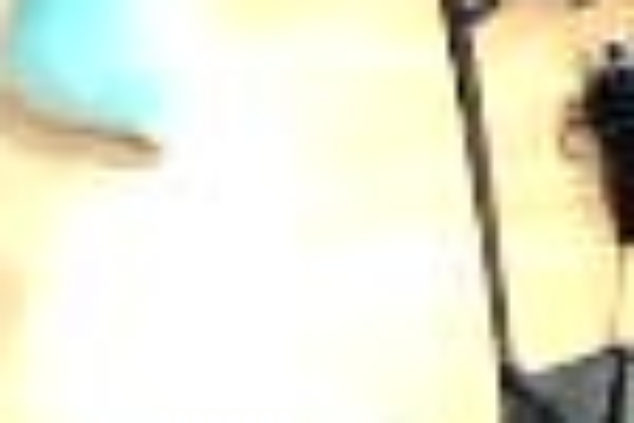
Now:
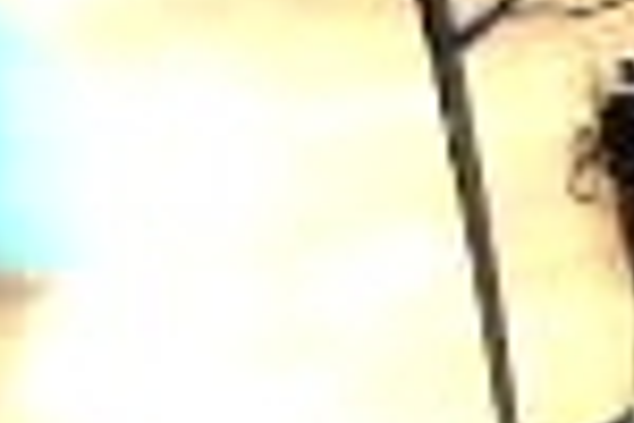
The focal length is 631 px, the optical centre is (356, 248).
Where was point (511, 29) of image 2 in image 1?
[513, 11]
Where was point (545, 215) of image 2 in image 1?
[537, 165]
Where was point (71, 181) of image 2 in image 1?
[182, 67]
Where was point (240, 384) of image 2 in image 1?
[285, 258]
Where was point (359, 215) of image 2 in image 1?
[383, 138]
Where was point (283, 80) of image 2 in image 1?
[328, 28]
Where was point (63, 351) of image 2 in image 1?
[150, 213]
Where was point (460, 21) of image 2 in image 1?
[469, 1]
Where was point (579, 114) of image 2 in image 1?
[569, 84]
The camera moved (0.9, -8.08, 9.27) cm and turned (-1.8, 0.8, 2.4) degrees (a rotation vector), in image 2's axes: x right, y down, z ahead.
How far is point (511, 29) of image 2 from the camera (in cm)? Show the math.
Same point in image 1: (513, 11)
Lens distortion: too large to triangulate
Estimated depth ≈ 51.5 cm
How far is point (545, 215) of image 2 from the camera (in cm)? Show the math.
Same point in image 1: (537, 165)
Lens distortion: small
With the camera's turn undone = (537, 165) rotated by (1.8, -0.8, -2.4) degrees = (524, 138)
Parallax in y = 138 − 215 = -77 px
Pixels from centre = 138 − 248 = -110 px
Depth = (focal length × move down − pixels from centre × move ahead) / parallax = (631 × (-8.08) − (-110) × 9.27) / (-77) = (-5098.48 − (-1019.7)) / (-77) = -4078.78 / (-77) = 53.0 cm
